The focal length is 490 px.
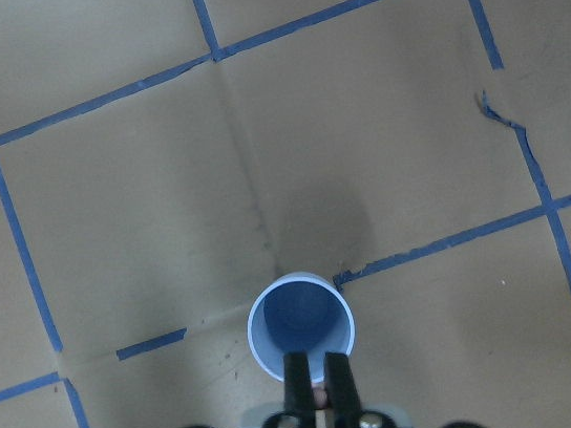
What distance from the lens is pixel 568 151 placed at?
1.447 ft

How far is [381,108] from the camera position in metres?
0.451

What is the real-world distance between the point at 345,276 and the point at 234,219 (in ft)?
0.389

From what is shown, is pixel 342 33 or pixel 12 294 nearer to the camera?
pixel 342 33

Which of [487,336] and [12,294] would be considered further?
[12,294]

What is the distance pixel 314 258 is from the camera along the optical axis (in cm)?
46.0

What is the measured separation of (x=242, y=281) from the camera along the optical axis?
466 mm

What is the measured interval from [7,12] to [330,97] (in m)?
0.329

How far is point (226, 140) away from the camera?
1.516ft

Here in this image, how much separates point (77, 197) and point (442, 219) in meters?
0.351

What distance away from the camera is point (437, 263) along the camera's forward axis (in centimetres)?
45.3

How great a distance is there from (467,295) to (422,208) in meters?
0.091

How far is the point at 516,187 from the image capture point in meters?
0.445

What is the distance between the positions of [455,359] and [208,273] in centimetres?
24.5

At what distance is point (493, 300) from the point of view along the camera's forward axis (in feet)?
1.477

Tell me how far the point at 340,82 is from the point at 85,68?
248mm

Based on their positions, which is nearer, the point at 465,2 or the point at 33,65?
the point at 465,2

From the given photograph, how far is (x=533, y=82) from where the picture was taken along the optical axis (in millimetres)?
441

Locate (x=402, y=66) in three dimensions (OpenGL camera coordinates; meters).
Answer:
(0.109, 0.137, -0.448)

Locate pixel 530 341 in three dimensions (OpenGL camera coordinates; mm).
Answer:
(226, -117, -449)

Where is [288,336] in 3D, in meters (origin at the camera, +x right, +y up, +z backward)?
(0.002, -0.110, -0.438)
